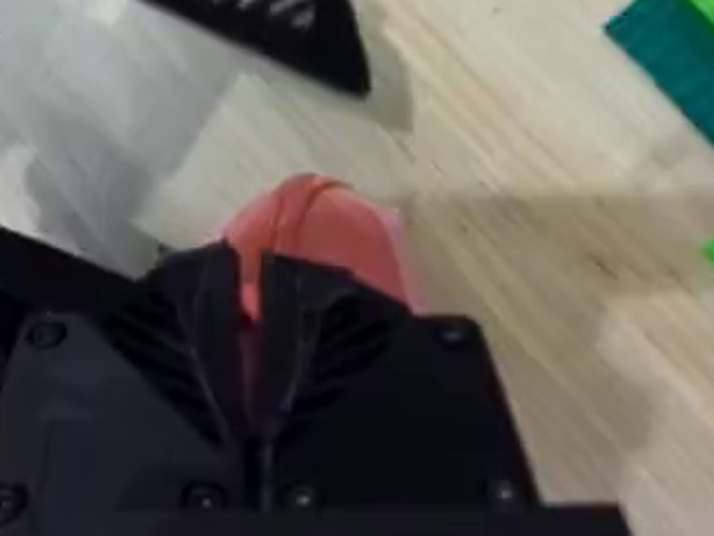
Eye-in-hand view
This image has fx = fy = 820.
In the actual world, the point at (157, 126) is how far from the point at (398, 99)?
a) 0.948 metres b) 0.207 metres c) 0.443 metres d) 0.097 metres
d
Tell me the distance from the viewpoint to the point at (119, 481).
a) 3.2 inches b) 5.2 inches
b
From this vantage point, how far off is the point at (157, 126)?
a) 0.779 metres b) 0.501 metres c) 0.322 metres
c
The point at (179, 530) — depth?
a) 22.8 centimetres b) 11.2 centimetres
b
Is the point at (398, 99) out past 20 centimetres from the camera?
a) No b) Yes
b
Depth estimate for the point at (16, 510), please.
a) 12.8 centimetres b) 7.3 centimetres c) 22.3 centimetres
a
